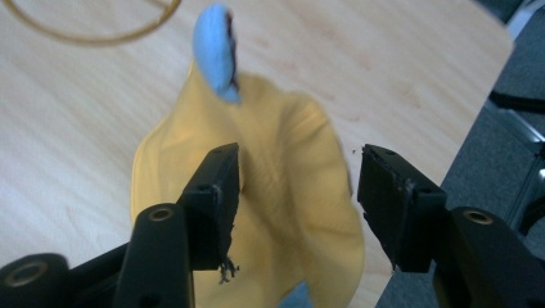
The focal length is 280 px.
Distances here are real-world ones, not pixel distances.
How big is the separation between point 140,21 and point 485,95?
1.259ft

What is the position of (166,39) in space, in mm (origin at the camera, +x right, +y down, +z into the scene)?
(-99, -107, 260)

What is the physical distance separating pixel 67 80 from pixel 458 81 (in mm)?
400

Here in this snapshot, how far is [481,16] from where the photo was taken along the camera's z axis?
35.8cm

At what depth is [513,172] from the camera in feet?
3.50

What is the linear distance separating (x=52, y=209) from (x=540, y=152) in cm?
151.8

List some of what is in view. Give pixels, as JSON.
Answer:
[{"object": "yellow cloth", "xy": [289, 193]}]

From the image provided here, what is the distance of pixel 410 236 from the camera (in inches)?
2.88

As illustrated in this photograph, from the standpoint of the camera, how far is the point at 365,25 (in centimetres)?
31.4

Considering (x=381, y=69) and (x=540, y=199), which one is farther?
(x=540, y=199)

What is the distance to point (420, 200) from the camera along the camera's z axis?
0.07 m

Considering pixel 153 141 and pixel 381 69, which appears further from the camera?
pixel 381 69

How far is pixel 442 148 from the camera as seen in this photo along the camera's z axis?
0.972 feet

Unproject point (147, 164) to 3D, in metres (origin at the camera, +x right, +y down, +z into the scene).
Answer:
(-0.099, 0.009, 0.221)

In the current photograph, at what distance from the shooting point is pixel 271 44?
282 millimetres

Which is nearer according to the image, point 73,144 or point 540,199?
point 73,144

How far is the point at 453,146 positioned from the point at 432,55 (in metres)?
0.11

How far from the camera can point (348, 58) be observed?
29.8 cm
